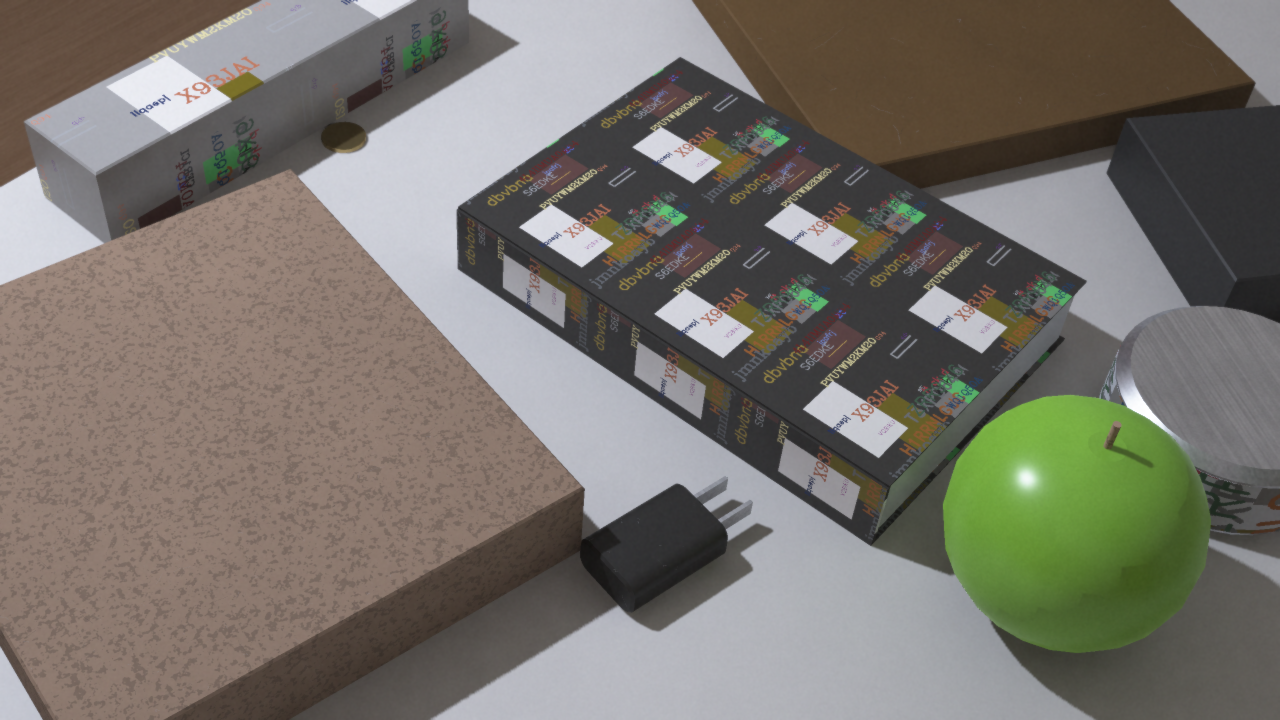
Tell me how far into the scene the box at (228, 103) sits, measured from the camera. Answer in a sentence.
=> It's about 24.1 in away.
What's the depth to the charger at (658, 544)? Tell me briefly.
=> Looks like 20.0 in.
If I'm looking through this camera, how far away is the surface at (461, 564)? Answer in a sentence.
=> It's 18.9 in away.
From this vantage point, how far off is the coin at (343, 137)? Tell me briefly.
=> 25.9 in.
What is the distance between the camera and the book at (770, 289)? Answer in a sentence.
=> It's about 22.4 in away.
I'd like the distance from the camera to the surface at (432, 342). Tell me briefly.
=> About 21.1 in from the camera.
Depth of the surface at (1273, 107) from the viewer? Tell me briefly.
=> Roughly 26.3 in from the viewpoint.
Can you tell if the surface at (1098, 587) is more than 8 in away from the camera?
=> Yes
